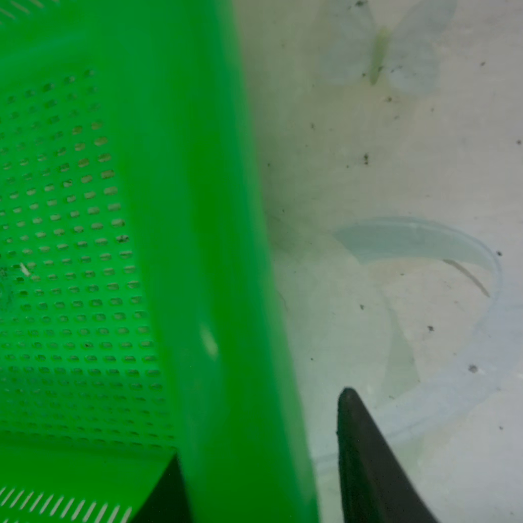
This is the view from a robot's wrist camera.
which way sideways does the pale butterfly at <367, 50> need to go in the picture to line up with the gripper?
left
Can you confirm whether the gripper is to the right of the green basket at <48, 336>? (yes/no)
yes
Which way, closer to the camera or farther from it, must the green basket at <48, 336> be carried to arrive at the pale butterfly at <367, 50>?
closer
To get to the green basket at <48, 336>, does the pale butterfly at <367, 50> need to travel up or down in the frame?
down
